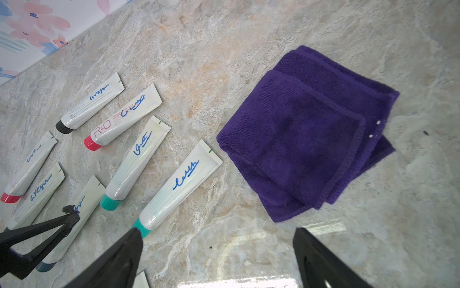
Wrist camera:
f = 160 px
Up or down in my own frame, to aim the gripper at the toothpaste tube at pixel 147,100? up
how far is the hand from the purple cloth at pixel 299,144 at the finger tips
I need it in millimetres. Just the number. 144
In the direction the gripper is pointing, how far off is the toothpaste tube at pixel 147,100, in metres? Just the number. 0.238
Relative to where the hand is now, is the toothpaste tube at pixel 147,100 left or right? left
